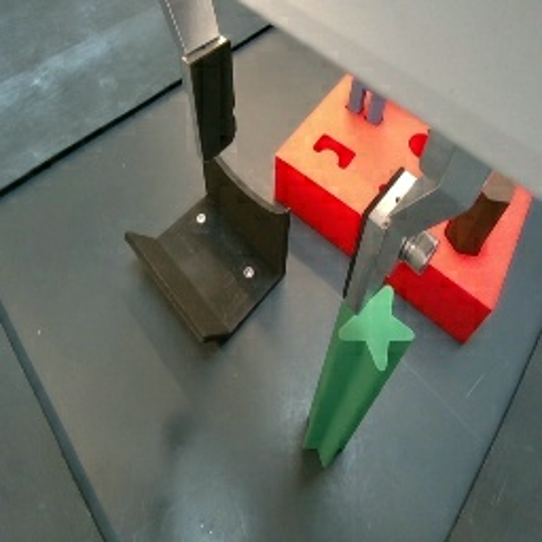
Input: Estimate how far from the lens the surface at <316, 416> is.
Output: Depth: 0.22 m.
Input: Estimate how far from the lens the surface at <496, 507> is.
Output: Depth: 0.23 m.
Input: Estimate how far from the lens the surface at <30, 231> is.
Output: Depth: 0.36 m.
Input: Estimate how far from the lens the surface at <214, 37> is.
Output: Depth: 0.14 m.
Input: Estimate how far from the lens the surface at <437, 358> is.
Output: Depth: 0.31 m.
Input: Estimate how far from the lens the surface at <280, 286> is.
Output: Depth: 0.34 m.
